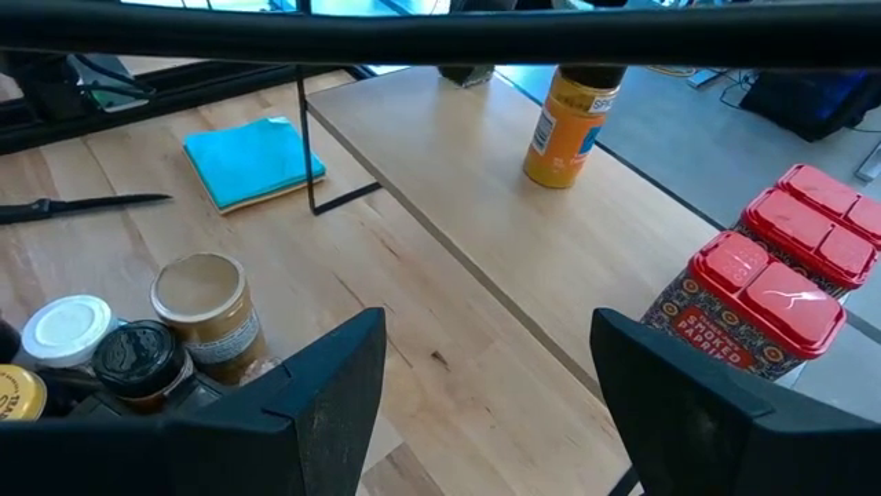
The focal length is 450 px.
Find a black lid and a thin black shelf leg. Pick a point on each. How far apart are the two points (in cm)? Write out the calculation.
Black lid: at (139, 358), depth ≈ 26.8 cm
Thin black shelf leg: at (365, 190), depth ≈ 54.4 cm
Difference across the image ≈ 16.3 cm
Depth difference = 54.4 − 26.8 = 27.6 cm
Total distance = √(difference across the image² + depth difference²) = √(16.3² + 27.6²) = 32.1 cm
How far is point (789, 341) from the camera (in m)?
0.203
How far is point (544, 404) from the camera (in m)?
0.401
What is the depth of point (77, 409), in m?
0.266
